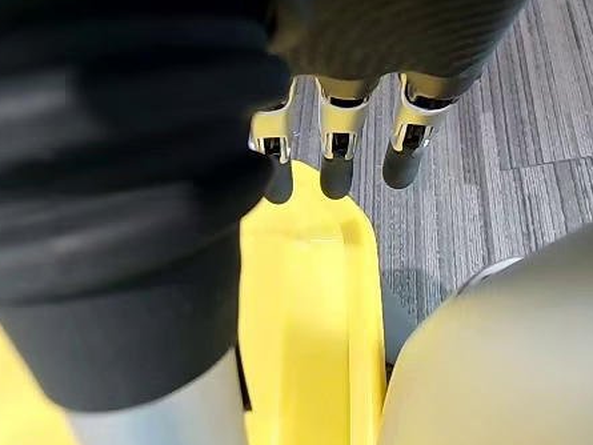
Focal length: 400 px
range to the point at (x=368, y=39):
2.8 in
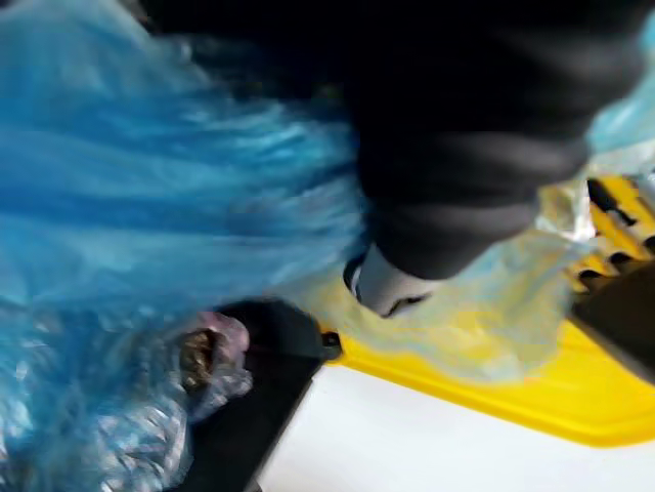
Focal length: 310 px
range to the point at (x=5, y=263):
3.2 in
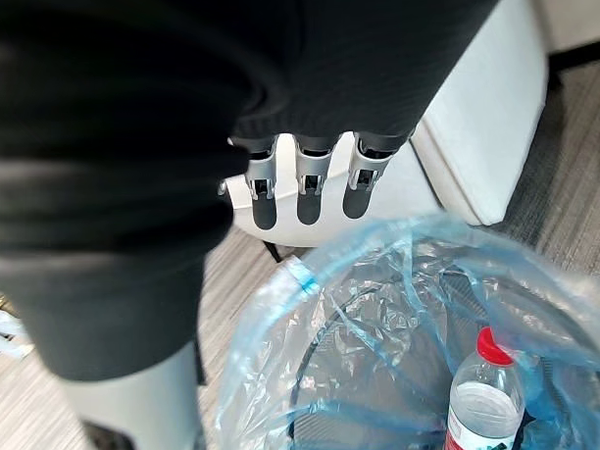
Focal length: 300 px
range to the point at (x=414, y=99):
2.6 in
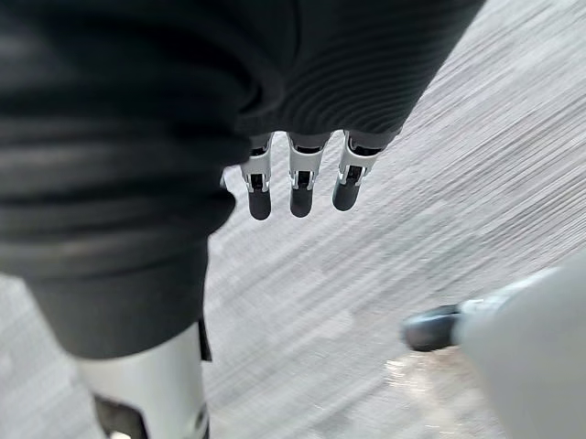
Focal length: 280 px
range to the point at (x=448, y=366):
19.2 in
